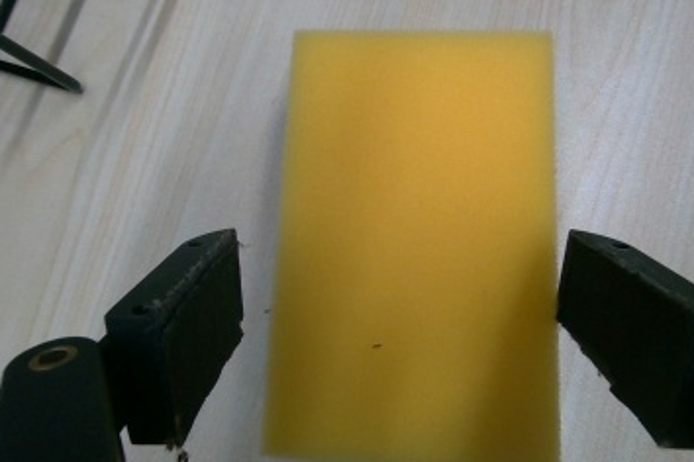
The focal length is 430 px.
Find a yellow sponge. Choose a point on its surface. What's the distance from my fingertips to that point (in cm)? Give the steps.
Where the fingertips would meet: pixel (399, 255), depth: about 11.4 cm
Yellow sponge: pixel (414, 235), depth: about 10.5 cm
Ahead = object depth - fingertip depth = 10.5 - 11.4 = -0.9 cm
Right of the fingertips: about 0.3 cm
Down from the fingertips: about -0.5 cm
Distance = sqrt(ahead^2 + right^2 + down^2) = sqrt((-0.9)^2 + 0.3^2 + (-0.5)^2) = 1.1 cm
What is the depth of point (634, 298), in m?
0.074
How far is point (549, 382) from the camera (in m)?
0.098
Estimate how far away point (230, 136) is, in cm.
14.9
